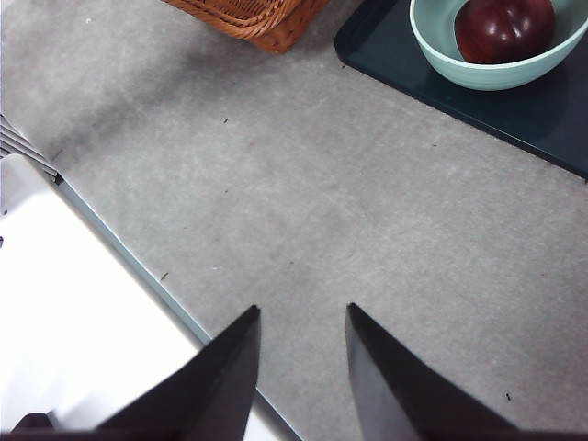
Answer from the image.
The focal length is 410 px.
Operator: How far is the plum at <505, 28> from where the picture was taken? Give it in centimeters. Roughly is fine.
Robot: Roughly 28 cm.
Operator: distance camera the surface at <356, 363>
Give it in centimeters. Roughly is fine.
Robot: Depth: 10 cm.
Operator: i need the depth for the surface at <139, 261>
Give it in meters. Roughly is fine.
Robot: I'd estimate 0.37 m.
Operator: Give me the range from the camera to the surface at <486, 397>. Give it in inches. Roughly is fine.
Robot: The surface at <486, 397> sits about 10 in away.
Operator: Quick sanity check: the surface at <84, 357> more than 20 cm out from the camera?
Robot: Yes.
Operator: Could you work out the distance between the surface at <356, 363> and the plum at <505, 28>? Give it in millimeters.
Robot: Around 266 mm.
